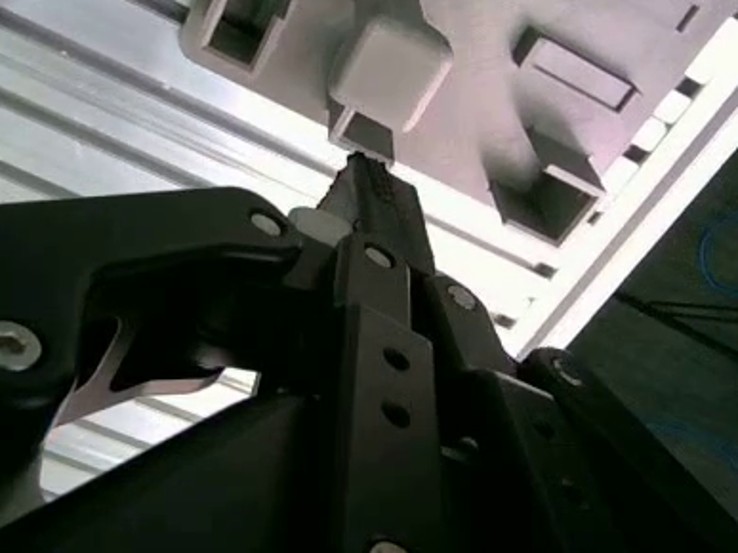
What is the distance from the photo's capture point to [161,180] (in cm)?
39.2

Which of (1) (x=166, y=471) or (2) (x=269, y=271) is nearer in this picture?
(1) (x=166, y=471)

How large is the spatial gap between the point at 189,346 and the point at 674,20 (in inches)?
11.93

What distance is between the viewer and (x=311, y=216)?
0.456ft

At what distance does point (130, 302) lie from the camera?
99mm

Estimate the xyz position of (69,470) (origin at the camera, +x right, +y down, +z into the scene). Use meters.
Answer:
(-0.206, 0.133, 0.511)

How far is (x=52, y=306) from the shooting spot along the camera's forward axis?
0.08 metres

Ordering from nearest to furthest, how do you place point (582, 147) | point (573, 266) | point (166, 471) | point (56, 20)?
point (166, 471)
point (56, 20)
point (582, 147)
point (573, 266)

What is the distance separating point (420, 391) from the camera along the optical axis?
0.09 meters

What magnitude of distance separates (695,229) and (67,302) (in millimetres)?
1447

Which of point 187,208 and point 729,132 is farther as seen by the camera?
point 729,132

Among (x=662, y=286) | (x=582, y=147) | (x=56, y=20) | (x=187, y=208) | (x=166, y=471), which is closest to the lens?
(x=166, y=471)

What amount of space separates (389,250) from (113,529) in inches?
2.91

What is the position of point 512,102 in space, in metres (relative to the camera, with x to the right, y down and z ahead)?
(0.068, -0.084, 0.366)

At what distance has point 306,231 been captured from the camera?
13.3 cm

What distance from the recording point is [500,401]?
101 mm

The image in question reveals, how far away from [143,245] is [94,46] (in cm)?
29.4

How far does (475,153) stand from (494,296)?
94 mm

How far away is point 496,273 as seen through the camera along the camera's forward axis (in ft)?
1.41

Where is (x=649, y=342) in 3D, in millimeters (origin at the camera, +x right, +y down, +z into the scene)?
(542, 127, 1509)

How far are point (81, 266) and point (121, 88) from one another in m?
0.30

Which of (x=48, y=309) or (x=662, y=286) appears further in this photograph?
(x=662, y=286)

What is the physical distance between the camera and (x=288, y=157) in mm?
387
